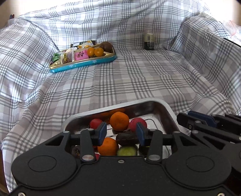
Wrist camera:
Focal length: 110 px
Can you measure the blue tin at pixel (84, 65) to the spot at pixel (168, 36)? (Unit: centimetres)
Around 47.1cm, point to point.

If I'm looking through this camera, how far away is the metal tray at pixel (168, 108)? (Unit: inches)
It's roughly 9.7in from the lens.

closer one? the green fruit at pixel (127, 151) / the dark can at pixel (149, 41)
The green fruit, by the look of it.

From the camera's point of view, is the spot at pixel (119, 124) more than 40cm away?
no

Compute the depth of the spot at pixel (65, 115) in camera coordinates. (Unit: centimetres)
The depth is 25.9cm.

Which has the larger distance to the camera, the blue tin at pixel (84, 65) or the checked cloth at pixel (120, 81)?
The blue tin.

